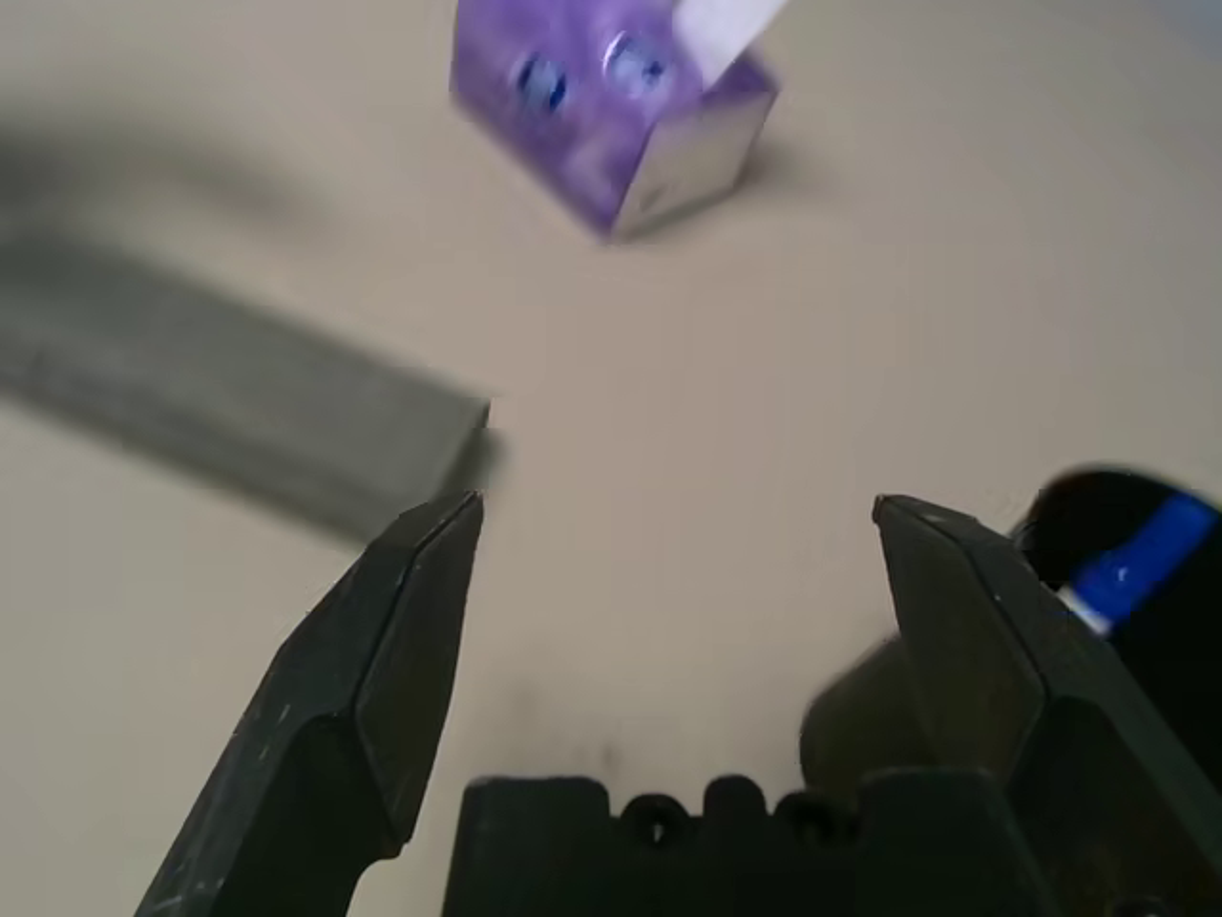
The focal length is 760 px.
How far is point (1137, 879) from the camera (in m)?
0.067
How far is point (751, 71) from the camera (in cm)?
34.0
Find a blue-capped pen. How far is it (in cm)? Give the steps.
Location: (1127, 562)
Opposite edges: (1124, 541), (1162, 581)
Apparent size = √((1162 - 1124)² + (581 - 541)²) = 55 px
Actual size ≈ 1.3 cm
Depth = focal length × actual size / apparent size = 760 × 1.3 / 55 = 18.0 cm
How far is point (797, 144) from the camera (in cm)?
44.3
